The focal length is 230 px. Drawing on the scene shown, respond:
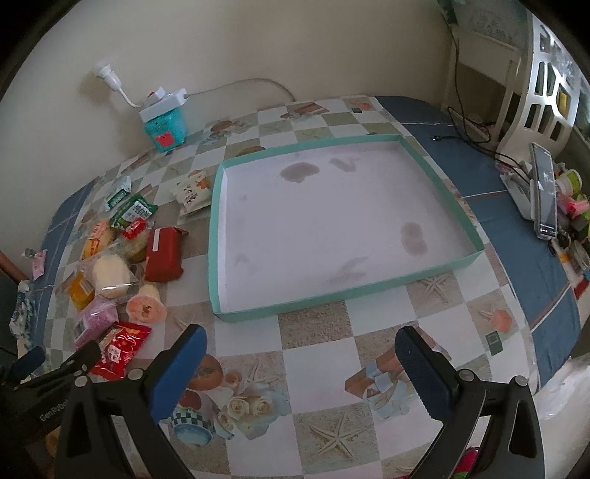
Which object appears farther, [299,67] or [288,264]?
[299,67]

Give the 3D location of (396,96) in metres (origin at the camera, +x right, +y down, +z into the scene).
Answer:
(0.270, -0.453, 0.464)

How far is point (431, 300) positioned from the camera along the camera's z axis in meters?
0.203

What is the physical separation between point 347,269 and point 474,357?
16.9 centimetres

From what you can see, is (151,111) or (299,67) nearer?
(151,111)

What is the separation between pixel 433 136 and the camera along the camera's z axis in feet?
1.134

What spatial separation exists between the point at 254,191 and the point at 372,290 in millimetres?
203

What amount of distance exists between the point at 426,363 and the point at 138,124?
0.686 m

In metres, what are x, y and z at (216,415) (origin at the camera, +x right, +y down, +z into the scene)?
(-0.078, 0.147, 0.167)

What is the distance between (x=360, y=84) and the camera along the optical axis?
17.33 inches

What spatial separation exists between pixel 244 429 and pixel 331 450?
3.15 inches

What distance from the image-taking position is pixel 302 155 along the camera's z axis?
31.9cm

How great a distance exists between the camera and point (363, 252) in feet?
0.777

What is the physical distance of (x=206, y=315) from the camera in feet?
0.727

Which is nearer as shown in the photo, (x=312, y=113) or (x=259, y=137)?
(x=259, y=137)

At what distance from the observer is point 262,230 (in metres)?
0.264

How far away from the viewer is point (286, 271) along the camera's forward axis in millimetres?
236

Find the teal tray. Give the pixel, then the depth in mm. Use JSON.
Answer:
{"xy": [218, 236], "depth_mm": 254}
